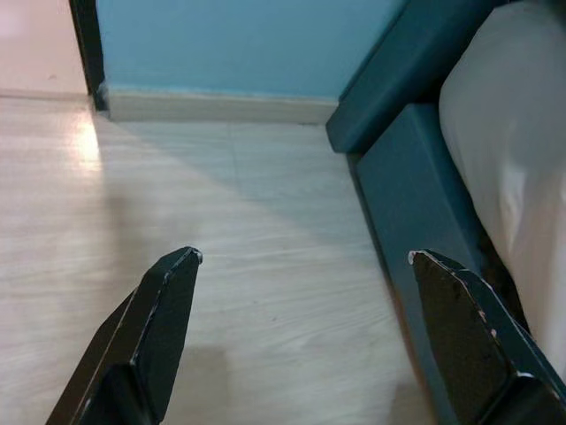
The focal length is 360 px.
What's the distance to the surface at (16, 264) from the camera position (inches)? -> 20.5 in
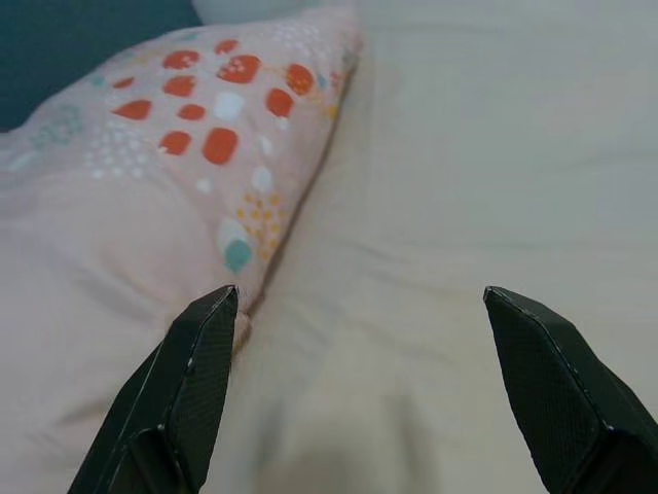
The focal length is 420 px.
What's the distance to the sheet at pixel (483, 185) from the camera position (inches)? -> 14.1 in
